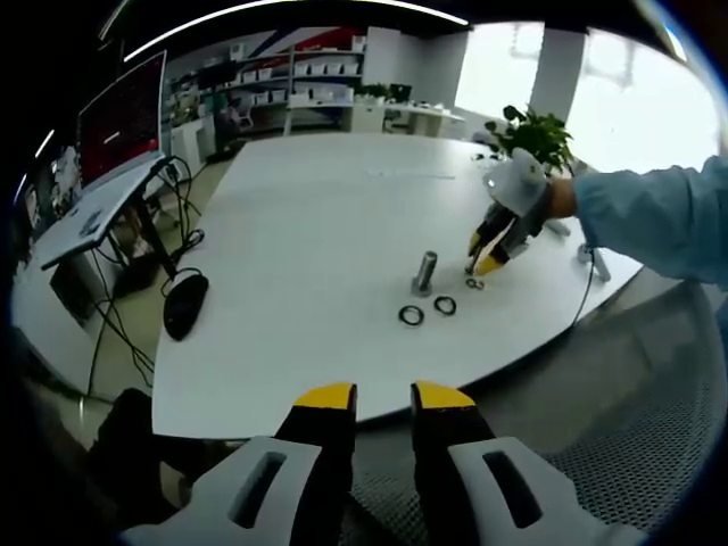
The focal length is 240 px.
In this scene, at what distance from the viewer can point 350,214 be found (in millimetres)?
498

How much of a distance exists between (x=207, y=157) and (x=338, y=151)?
12.579ft

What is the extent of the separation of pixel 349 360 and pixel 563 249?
0.624m

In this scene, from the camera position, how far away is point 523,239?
0.961 feet

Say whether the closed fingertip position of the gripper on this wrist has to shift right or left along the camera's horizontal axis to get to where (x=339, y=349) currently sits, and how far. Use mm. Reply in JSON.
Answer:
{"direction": "left", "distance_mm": 48}

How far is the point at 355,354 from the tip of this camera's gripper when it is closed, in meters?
0.167

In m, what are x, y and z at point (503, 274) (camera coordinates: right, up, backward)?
(0.234, 0.005, -0.415)

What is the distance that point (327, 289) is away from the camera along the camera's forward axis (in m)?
0.349

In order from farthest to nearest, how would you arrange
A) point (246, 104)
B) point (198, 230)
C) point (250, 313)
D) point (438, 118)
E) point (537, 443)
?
point (246, 104)
point (438, 118)
point (198, 230)
point (250, 313)
point (537, 443)

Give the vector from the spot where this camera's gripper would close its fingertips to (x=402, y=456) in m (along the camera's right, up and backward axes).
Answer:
(0.026, -0.138, -0.076)

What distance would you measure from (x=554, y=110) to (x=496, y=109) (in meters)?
1.273

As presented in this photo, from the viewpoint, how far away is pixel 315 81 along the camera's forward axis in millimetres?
3899

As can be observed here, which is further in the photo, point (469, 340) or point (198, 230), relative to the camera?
point (198, 230)

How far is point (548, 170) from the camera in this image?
0.828 meters

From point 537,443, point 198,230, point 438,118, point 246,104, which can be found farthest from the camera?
point 246,104

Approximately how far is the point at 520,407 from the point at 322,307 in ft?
1.005

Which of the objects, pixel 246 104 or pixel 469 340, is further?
pixel 246 104

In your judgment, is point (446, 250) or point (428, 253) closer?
point (428, 253)

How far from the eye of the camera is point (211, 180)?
8.268ft

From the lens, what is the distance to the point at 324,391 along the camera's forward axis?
92 mm

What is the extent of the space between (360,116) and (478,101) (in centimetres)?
215.8

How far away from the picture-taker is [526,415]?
23.4 cm

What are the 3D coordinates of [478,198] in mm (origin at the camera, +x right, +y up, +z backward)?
(291, 233, -645)

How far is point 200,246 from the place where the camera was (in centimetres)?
38.9

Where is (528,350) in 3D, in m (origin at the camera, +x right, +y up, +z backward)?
(0.223, -0.111, -0.301)

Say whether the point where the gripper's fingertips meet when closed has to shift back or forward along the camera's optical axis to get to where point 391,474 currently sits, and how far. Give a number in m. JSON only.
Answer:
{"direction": "forward", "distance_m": 0.059}

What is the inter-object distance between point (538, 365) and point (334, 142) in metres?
1.053
